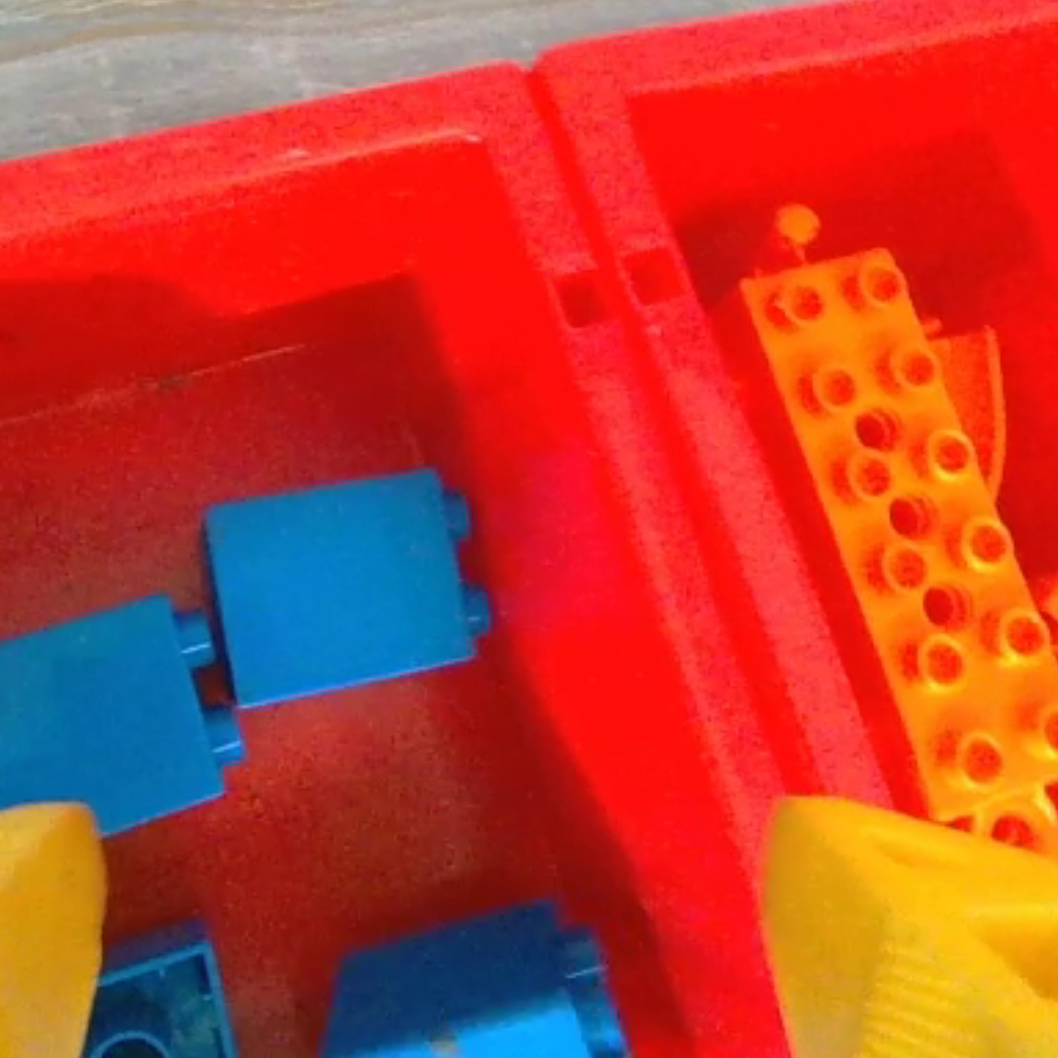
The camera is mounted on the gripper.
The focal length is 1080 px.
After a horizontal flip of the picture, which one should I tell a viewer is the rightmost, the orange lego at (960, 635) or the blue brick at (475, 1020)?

The blue brick.

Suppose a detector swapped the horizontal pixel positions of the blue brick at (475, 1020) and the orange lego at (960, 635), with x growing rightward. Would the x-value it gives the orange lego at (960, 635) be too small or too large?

Too small.

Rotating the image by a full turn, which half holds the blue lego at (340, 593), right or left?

Left.

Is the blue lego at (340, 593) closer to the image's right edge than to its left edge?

No.

